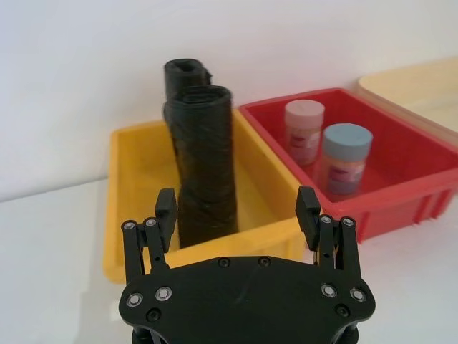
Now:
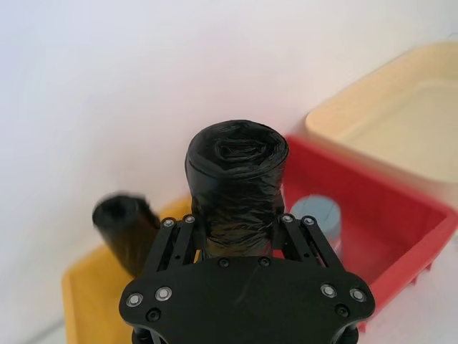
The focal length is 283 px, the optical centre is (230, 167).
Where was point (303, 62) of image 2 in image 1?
[375, 24]
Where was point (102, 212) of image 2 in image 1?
[174, 65]
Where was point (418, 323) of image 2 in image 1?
[409, 252]
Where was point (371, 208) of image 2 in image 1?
[397, 159]
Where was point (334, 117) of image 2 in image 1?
[387, 90]
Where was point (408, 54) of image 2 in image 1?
out of view
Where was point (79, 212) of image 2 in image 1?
[143, 83]
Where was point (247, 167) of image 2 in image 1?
moved
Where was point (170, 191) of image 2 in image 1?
hidden
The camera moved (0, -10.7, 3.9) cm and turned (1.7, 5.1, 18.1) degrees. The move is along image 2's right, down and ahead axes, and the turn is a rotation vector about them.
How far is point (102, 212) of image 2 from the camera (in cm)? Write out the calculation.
Match in image 1: (174, 65)
Lens distortion: small
Corrected for the turn = (174, 65) rotated by (-1.7, -5.1, -18.1) degrees = (120, 98)
Disparity in y = 98 - 212 = -114 px
Pixels from centre = 98 - 167 = -69 px
Depth = (focal length * move down - pixels from centre * move ahead) / disparity = (283 * (-10.7) - (-69) * 3.9) / (-114) = (-3028.1 - (-269.1)) / (-114) = -2759 / (-114) = 24.2 cm
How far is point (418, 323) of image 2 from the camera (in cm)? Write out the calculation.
Match in image 1: (409, 252)
Lens distortion: small
Corrected for the turn = (409, 252) rotated by (-1.7, -5.1, -18.1) degrees = (394, 203)
Disparity in y = 203 - 323 = -120 px
Pixels from centre = 203 - 167 = 36 px
Depth = (focal length * move down - pixels from centre * move ahead) / disparity = (283 * (-10.7) - 36 * 3.9) / (-120) = (-3028.1 - 140.4) / (-120) = -3168.5 / (-120) = 26.4 cm
